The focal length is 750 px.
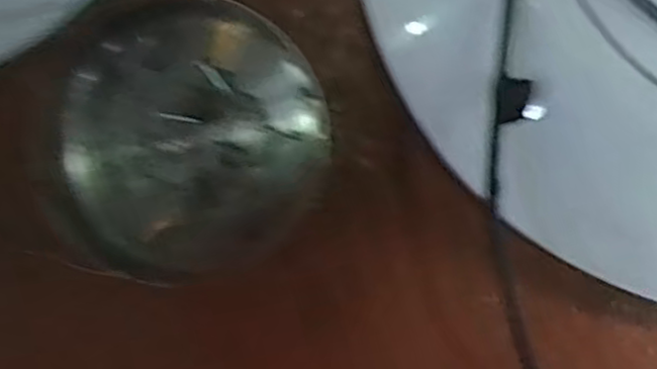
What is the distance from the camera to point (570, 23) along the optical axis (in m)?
0.279

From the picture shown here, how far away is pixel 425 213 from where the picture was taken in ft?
1.089

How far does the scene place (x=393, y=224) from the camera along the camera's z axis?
1.082 feet

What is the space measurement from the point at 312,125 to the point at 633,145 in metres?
0.126

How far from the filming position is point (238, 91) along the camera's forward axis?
327mm

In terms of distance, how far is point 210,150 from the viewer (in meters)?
0.328

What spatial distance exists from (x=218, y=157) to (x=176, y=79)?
39mm

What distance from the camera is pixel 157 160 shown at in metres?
0.328

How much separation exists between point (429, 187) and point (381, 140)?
0.099 feet

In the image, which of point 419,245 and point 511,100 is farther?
point 419,245

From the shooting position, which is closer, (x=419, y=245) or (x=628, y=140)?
(x=628, y=140)

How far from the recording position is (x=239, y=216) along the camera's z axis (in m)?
0.326

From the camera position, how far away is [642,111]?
0.279m

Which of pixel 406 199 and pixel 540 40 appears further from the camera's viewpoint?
pixel 406 199

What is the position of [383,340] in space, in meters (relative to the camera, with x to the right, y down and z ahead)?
(0.023, 0.067, 0.326)

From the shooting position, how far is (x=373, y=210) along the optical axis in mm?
326

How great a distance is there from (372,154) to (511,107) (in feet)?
0.216

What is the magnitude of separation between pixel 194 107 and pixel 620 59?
0.172 m

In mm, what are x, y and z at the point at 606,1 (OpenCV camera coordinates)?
(101, -66, 277)

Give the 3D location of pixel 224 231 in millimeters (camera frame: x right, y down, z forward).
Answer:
(-45, 20, 325)
